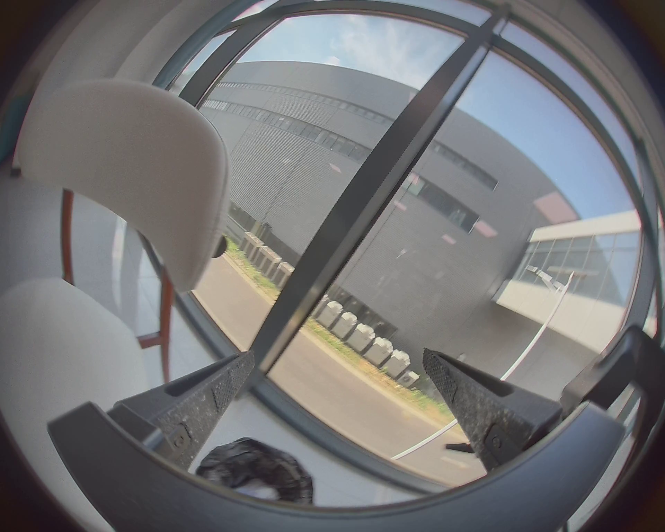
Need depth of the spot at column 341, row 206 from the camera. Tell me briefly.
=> Measured from the camera, the spot at column 341, row 206 is 15.5 inches away.
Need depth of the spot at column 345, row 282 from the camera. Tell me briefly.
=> Measured from the camera, the spot at column 345, row 282 is 24.1 inches away.
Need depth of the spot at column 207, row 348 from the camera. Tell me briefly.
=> Measured from the camera, the spot at column 207, row 348 is 26.8 inches away.
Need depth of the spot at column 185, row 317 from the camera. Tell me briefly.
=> Measured from the camera, the spot at column 185, row 317 is 28.4 inches away.
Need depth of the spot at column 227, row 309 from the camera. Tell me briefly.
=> Measured from the camera, the spot at column 227, row 309 is 29.8 inches away.
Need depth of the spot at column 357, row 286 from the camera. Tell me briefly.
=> Measured from the camera, the spot at column 357, row 286 is 23.8 inches away.
